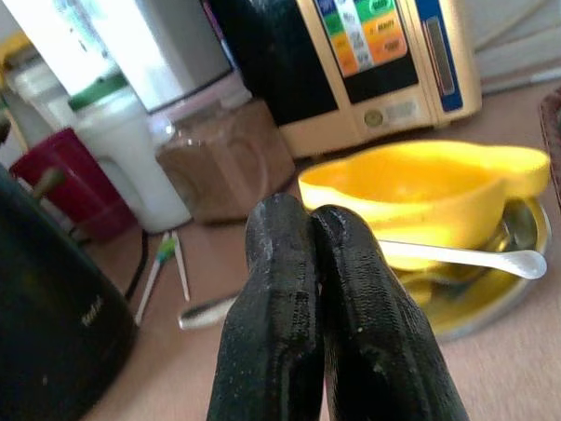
Nearer to camera: pixel (476, 389), or pixel (277, 266)? pixel (277, 266)
Find the depth of pixel (224, 11). Give it in millimetres. approximately 401 millimetres
Estimate the distance between the camera and pixel (323, 88). Give it in millimetres. approximately 399 millimetres
